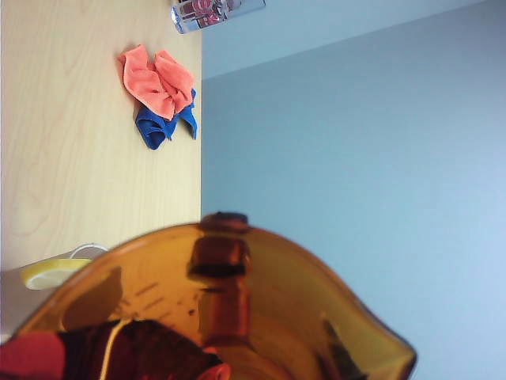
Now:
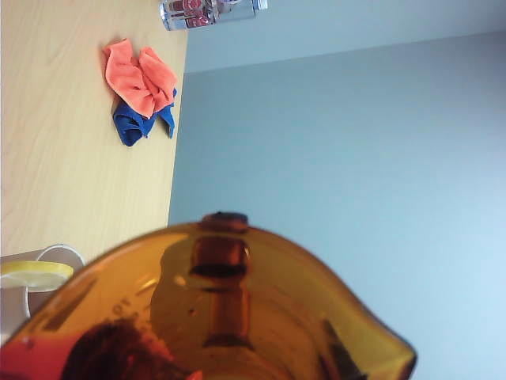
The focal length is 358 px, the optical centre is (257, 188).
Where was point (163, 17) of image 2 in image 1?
[175, 21]
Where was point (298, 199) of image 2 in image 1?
[330, 190]
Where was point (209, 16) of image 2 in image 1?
[219, 12]
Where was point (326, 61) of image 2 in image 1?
[344, 46]
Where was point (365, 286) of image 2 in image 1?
[410, 272]
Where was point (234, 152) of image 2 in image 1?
[261, 150]
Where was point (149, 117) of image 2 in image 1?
[170, 119]
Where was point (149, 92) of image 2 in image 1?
[168, 94]
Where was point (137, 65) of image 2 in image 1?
[154, 69]
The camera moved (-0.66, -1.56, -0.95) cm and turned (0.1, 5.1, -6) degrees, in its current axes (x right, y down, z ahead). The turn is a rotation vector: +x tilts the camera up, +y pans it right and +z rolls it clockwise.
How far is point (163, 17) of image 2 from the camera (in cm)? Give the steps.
In image 1: (175, 21)
Lens distortion: small
Without the rotation = (175, 21) rotated by (-0.1, -5.1, 6) degrees = (159, 8)
Shift in y = 8 - 17 = -9 px, too small to triangulate
Depth by eye ≈ 81.5 cm
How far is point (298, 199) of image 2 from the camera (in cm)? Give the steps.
In image 1: (330, 190)
Lens distortion: small
Without the rotation = (330, 190) rotated by (-0.1, -5.1, 6) degrees = (297, 196)
Shift in y = 196 - 199 = -3 px, too small to triangulate
Depth by eye ≈ 194.4 cm
